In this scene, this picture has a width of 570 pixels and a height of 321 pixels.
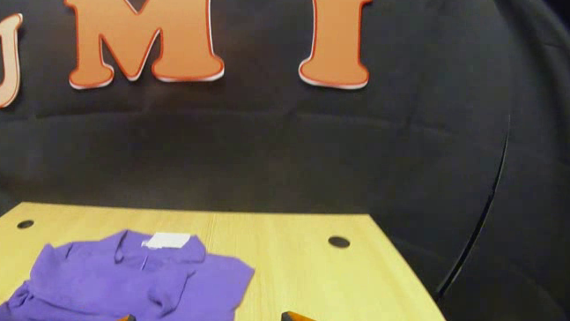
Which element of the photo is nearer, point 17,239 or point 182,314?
point 182,314

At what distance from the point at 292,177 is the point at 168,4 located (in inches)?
20.75

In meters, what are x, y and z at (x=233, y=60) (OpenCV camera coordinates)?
(-0.090, -0.233, 0.542)

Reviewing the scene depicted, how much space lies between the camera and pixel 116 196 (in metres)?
0.654

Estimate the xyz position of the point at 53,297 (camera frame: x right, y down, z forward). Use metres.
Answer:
(-0.344, 0.236, 0.276)

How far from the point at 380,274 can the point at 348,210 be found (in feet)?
0.898

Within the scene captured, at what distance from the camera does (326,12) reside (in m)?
0.517

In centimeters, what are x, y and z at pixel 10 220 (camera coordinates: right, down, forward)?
(-77.4, 16.9, 50.8)

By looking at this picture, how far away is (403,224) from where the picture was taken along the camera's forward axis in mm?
784

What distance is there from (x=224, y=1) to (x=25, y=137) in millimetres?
629

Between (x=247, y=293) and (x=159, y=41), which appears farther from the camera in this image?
(x=159, y=41)

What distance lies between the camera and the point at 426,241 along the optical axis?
30.96 inches

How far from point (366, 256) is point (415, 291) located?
6.10 inches

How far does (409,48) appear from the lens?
575 mm

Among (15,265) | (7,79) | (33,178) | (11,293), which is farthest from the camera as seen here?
(33,178)

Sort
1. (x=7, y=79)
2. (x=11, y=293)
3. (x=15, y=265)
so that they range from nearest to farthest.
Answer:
(x=11, y=293) < (x=15, y=265) < (x=7, y=79)

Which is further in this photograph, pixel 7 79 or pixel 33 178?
pixel 33 178

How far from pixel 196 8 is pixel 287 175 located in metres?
0.479

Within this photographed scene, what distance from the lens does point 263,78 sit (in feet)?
1.874

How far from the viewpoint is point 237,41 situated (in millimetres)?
522

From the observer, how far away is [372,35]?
0.553 m

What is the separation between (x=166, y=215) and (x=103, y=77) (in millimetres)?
433

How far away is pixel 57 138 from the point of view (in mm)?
541
